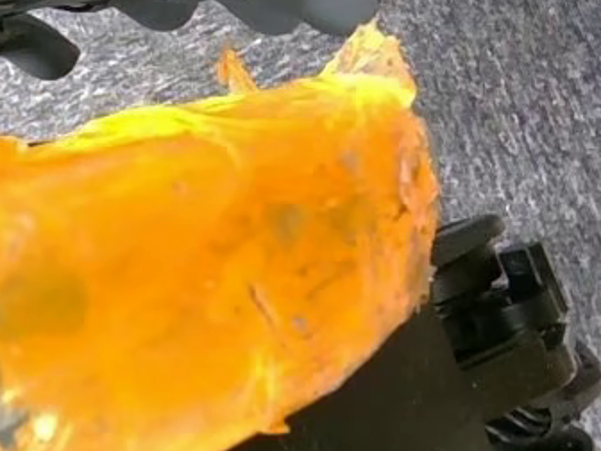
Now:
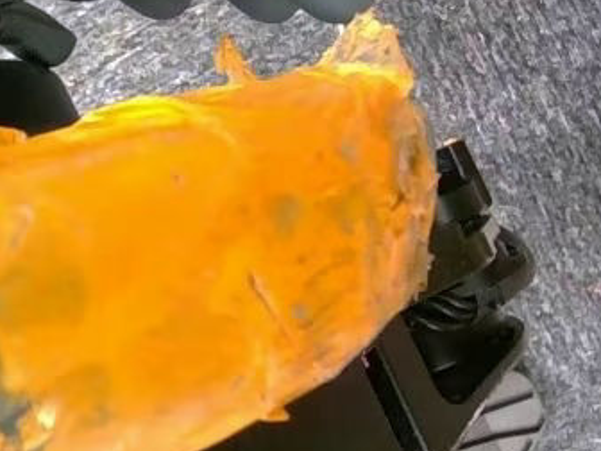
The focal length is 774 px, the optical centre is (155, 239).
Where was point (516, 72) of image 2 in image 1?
[548, 155]
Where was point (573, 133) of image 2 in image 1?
out of view
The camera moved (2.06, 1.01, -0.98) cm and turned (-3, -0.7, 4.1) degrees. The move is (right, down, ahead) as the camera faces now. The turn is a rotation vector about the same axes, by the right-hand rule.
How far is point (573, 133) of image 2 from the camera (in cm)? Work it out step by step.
In image 1: out of view, so can't triangulate
Depth by eye ≈ 48.5 cm
